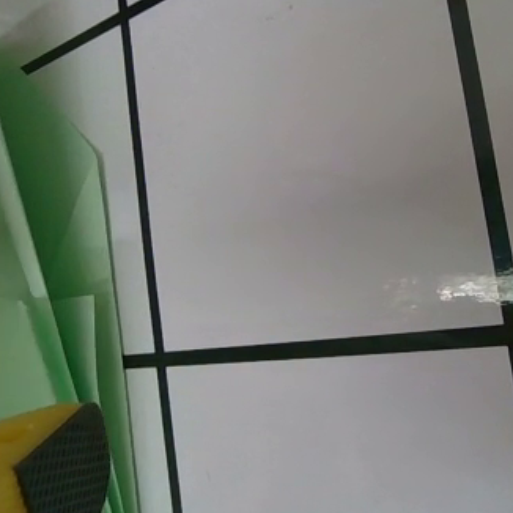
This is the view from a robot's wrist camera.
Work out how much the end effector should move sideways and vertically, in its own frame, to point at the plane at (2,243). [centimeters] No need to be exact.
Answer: left by 11 centimeters; down by 3 centimeters
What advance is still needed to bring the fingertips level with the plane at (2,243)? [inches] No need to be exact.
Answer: 4 inches
